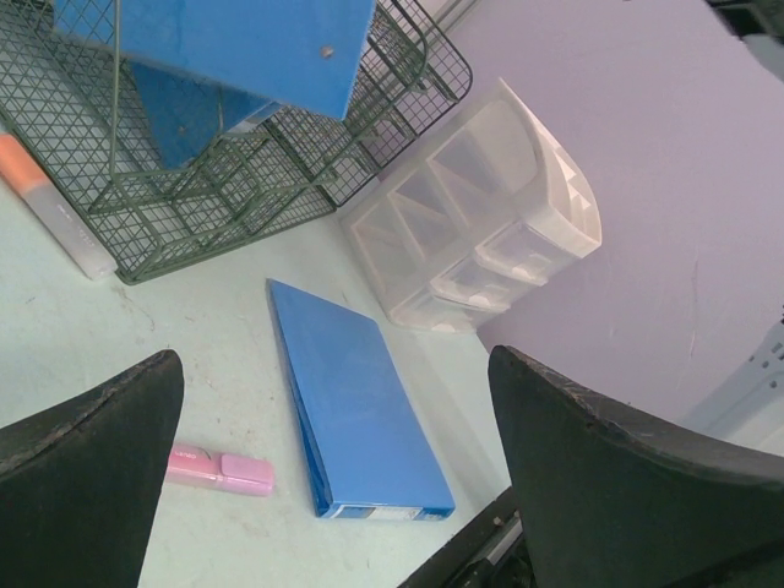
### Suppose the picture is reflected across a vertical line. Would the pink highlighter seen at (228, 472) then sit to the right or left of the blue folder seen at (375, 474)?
right

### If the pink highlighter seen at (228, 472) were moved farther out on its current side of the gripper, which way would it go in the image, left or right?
left

